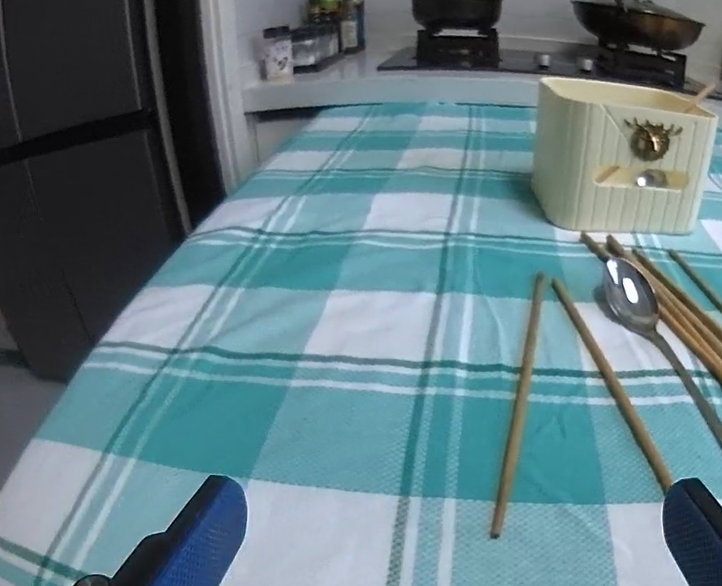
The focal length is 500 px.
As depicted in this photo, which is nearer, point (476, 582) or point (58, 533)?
point (476, 582)

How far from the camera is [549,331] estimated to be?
0.309 meters

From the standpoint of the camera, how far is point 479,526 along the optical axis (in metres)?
0.198

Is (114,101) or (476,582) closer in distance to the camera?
(476,582)

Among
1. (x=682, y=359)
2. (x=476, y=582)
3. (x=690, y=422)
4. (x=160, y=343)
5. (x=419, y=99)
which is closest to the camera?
(x=476, y=582)

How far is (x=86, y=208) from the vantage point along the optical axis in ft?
3.377

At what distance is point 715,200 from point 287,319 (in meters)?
0.500

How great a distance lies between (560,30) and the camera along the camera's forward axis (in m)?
1.182

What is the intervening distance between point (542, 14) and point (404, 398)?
1306 millimetres

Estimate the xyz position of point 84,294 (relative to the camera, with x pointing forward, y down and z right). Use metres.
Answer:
(1.173, -0.013, -0.730)

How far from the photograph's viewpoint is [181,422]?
272 millimetres

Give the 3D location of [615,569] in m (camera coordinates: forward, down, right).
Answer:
(0.167, 0.116, 0.103)

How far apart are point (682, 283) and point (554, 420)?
0.200 m

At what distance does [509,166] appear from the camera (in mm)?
572

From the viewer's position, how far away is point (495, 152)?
0.615 m

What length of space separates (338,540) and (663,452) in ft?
0.556

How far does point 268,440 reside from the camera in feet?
0.841

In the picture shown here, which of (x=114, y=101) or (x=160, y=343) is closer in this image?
(x=160, y=343)

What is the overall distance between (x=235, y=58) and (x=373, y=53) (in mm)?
438

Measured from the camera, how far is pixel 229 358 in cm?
31.8

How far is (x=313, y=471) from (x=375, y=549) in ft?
0.177

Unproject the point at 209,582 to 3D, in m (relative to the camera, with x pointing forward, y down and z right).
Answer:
(0.089, 0.059, -0.034)

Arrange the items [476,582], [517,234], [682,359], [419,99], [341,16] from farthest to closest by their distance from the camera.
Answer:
[341,16] → [419,99] → [517,234] → [682,359] → [476,582]
